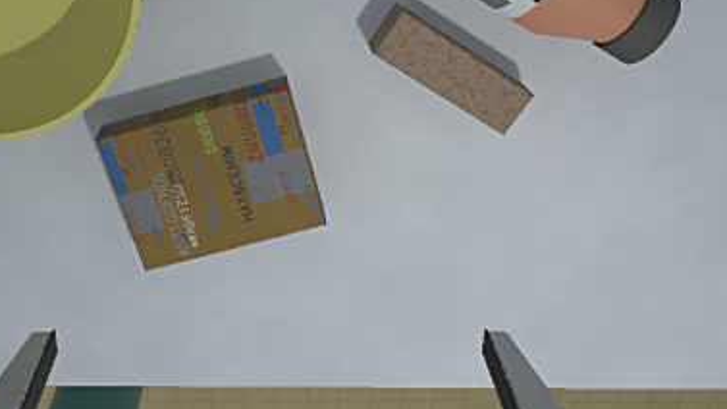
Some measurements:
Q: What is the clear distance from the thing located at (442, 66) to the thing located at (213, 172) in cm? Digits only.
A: 3.4
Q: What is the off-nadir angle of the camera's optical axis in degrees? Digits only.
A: 26
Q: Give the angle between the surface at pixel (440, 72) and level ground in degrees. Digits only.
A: 0
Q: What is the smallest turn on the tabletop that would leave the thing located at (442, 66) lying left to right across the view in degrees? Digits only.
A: 34
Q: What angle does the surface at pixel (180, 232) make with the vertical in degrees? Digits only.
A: 90
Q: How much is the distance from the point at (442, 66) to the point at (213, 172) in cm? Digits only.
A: 9.7
